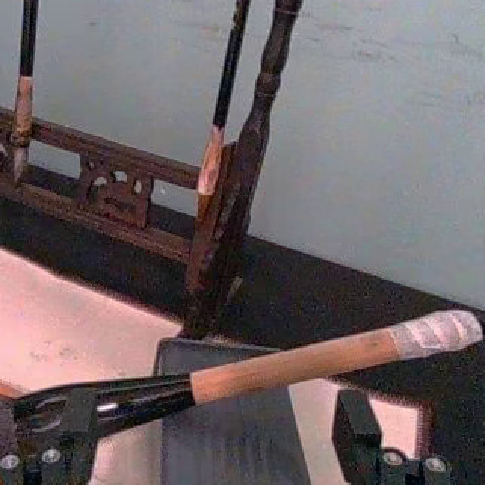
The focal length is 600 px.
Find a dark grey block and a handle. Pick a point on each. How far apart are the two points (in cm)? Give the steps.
Dark grey block: pixel (231, 460), depth: about 22.9 cm
Handle: pixel (451, 331), depth: about 22.6 cm
Offset across the image: about 9.7 cm
Depth offset = 22.9 - 22.6 = 0.3 cm
Straight-line distance = sqrt(offset across the image^2 + depth offset^2) = sqrt(9.7^2 + 0.3^2) = 9.7 cm
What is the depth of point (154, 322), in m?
0.376
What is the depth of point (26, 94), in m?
0.345
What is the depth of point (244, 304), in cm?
41.6
